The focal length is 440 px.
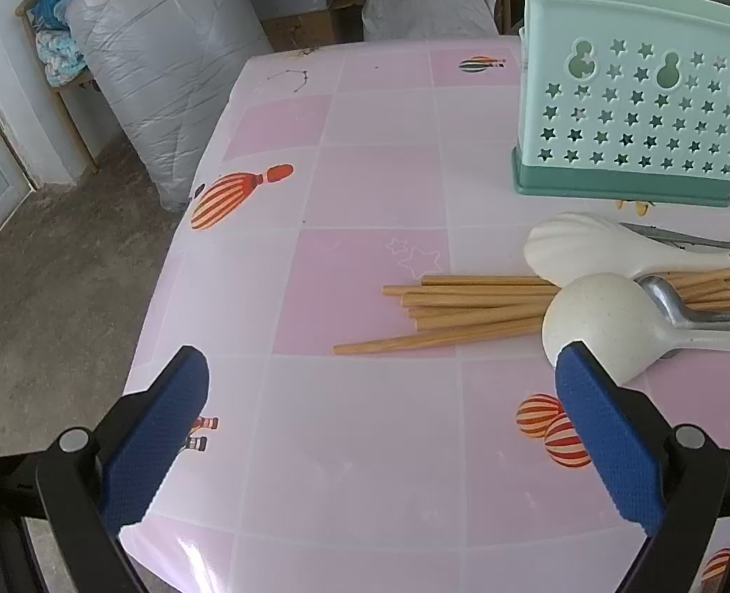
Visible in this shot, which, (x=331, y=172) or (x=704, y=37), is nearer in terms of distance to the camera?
(x=704, y=37)

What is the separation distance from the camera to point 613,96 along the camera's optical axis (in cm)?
21.0

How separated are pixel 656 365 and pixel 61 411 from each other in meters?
1.024

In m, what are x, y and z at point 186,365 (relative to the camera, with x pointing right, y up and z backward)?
(-0.044, -0.018, -0.101)

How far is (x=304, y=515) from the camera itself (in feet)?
0.589

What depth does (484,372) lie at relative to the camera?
212mm

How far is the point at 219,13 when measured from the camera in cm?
79.8

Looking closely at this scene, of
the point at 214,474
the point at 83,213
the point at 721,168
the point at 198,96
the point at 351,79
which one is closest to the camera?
the point at 214,474

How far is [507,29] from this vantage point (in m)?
1.359

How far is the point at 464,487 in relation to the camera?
178 millimetres

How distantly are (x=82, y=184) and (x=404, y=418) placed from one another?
1541mm

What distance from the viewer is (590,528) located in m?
0.155

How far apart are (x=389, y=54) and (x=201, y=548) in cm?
50.0

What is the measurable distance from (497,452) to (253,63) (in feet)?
1.737

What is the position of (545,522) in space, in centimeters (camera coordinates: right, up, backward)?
(7.6, -10.3, -16.1)

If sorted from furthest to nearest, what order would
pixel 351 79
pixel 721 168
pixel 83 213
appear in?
pixel 83 213 > pixel 351 79 > pixel 721 168

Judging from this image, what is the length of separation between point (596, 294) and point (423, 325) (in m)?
0.092

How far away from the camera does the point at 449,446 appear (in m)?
0.191

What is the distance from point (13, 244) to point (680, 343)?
169.9 centimetres

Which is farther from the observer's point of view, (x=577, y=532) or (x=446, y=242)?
(x=446, y=242)

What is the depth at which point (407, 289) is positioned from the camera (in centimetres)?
24.8

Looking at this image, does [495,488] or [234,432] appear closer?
[495,488]

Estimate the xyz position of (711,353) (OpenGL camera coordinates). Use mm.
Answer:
(194, -41, -188)
